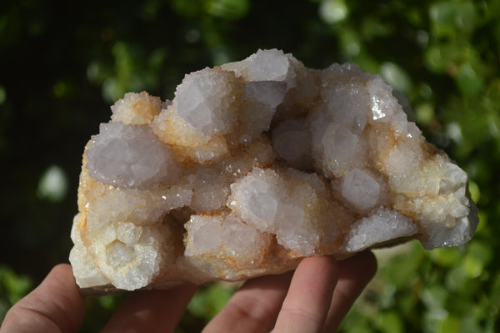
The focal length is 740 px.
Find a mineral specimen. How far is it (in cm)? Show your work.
Position in the image: (257, 176)
Edge pixels: (80, 199), (447, 156)
Size in the image = √((447 − 80)² + (199 − 156)²) = 370 px
Actual size ≈ 12.0 cm
Depth = focal length × actual size / size in the image = 740 × 12.0 / 370 = 24.0 cm
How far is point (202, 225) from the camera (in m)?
0.239
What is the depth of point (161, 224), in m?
0.245
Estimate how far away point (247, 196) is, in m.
0.231
